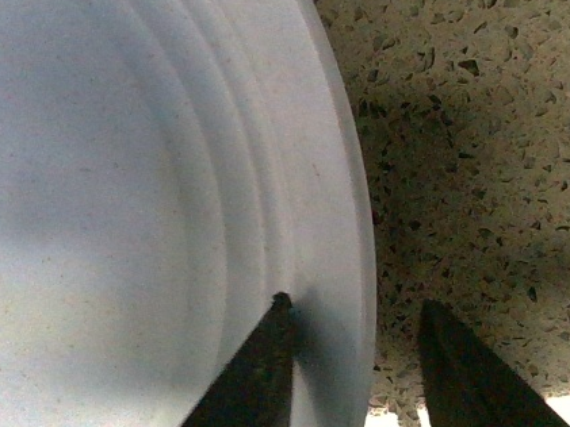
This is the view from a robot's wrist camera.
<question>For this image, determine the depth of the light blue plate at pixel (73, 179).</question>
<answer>4.4 inches</answer>
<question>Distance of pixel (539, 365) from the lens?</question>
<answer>4.1 inches</answer>
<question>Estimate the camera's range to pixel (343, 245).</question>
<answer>3.5 inches</answer>
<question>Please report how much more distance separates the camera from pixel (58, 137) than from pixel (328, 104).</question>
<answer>0.8 inches</answer>
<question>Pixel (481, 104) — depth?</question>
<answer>4.0 inches</answer>
